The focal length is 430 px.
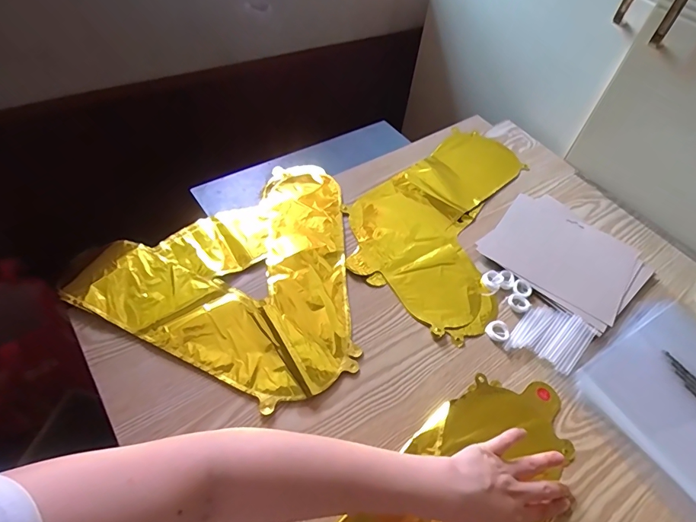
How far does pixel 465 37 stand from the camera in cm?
88.8

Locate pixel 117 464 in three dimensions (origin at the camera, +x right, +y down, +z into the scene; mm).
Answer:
(-144, 128, 267)

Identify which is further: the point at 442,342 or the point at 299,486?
the point at 442,342

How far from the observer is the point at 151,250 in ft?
1.875

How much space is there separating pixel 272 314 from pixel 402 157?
384 millimetres

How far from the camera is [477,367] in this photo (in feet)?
1.682

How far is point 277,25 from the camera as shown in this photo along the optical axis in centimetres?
102.8

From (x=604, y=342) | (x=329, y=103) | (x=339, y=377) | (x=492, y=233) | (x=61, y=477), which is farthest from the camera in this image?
(x=329, y=103)

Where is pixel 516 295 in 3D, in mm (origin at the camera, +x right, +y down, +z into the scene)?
(229, 47, 581)

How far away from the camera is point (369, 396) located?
47.9 cm

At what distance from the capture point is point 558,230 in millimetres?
660

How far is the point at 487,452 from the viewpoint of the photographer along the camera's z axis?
0.414 metres

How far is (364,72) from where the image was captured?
1251 mm

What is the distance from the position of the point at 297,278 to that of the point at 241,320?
0.092m

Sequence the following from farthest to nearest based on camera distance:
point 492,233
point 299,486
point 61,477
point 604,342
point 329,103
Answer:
point 329,103 → point 492,233 → point 604,342 → point 299,486 → point 61,477

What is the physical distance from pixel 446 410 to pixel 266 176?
1.548 ft

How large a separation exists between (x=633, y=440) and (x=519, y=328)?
167mm

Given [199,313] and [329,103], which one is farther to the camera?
[329,103]

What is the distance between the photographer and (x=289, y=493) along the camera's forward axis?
0.317 m

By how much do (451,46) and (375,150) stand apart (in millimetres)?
304

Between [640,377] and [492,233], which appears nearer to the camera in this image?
[640,377]

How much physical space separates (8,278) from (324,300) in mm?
899

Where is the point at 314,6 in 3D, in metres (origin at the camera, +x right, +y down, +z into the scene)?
(-0.082, -0.631, 1.058)
